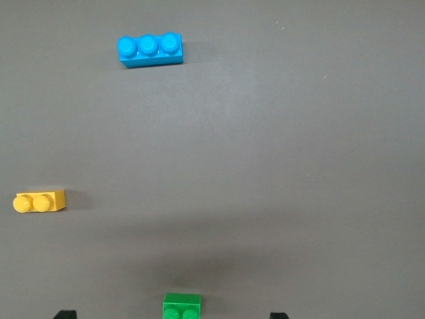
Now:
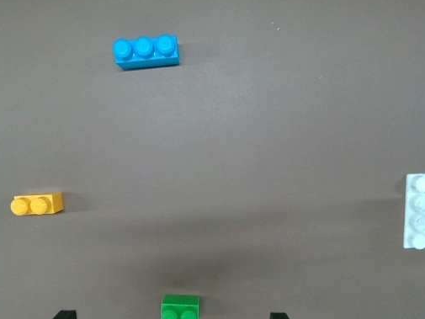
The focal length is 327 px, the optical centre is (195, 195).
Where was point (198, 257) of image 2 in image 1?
[200, 256]
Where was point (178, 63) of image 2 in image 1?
[182, 61]
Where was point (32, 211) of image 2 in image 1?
[34, 209]
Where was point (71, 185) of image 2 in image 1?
[73, 183]
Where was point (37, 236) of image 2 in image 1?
[39, 233]
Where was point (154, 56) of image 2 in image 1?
[158, 54]
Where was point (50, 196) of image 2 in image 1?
[52, 194]
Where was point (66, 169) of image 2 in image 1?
[68, 167]
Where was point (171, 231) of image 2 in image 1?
[173, 230]
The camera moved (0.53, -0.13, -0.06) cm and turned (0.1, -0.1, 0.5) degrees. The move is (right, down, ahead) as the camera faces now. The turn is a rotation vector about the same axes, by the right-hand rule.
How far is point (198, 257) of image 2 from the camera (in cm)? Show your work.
Same point in image 1: (200, 256)
Lens distortion: small
Without the rotation = (200, 256) rotated by (-0.1, 0.1, -0.5) degrees = (201, 257)
Parallax in x = 201 - 198 = 3 px, too small to triangulate
Depth ≈ 56.7 cm
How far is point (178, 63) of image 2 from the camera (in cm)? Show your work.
Same point in image 1: (182, 61)
Lens distortion: small
Without the rotation = (182, 61) rotated by (-0.1, 0.1, -0.5) degrees = (181, 62)
Parallax in x = 181 - 178 = 3 px, too small to triangulate
Depth ≈ 51.8 cm
